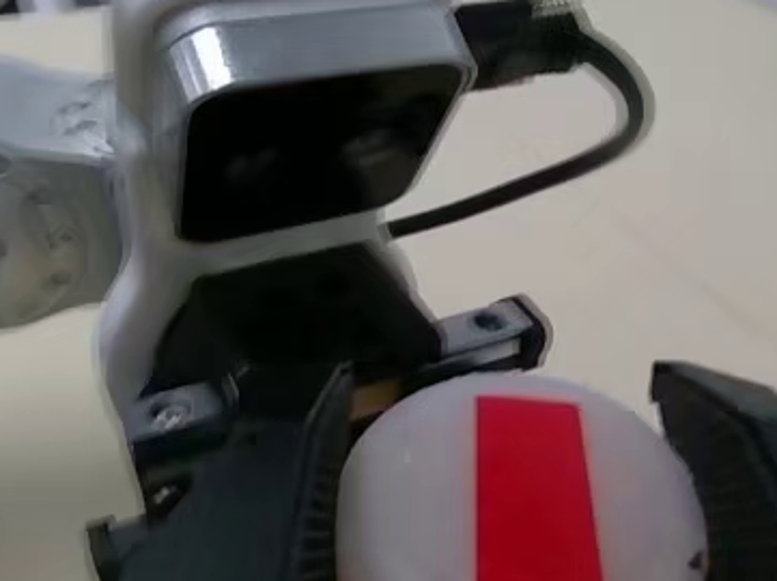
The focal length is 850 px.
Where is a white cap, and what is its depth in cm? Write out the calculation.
Pixel: (521, 528)
Endpoints: (338, 577), (702, 577)
Span in the image = 702 - 338 = 364 px
True span ≈ 3.4 cm
Depth = focal length * true span / span in the image = 850 * 3.4 / 364 = 7.9 cm
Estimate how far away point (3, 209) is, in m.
0.19
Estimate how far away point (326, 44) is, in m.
0.11
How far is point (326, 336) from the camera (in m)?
0.14
